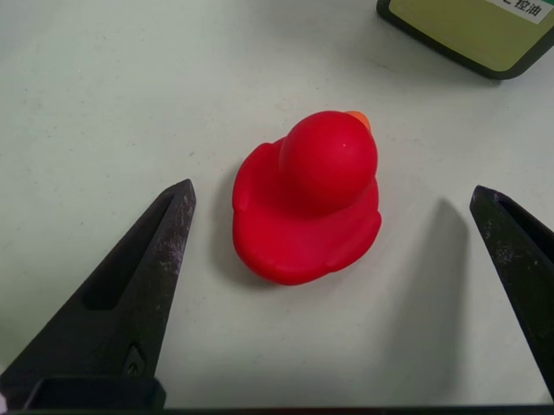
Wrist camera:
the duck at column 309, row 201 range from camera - 10 cm
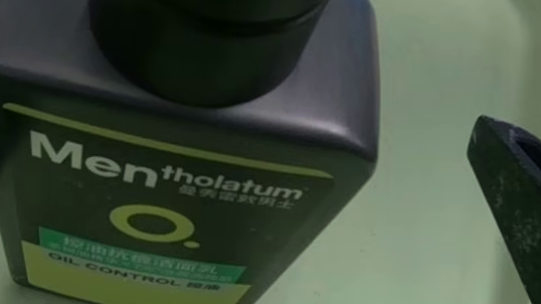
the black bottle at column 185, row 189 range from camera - 10 cm
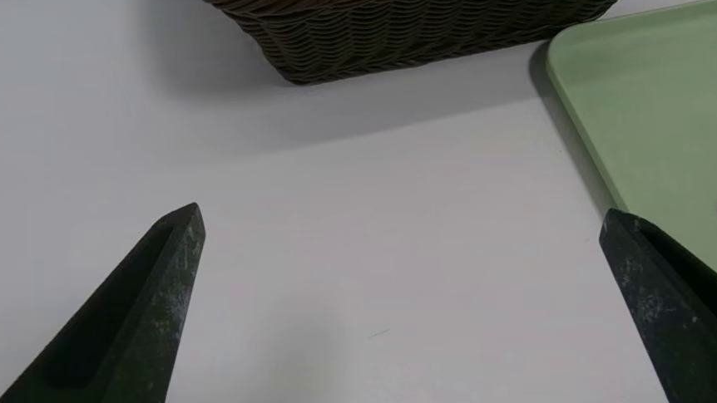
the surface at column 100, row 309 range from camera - 8 cm
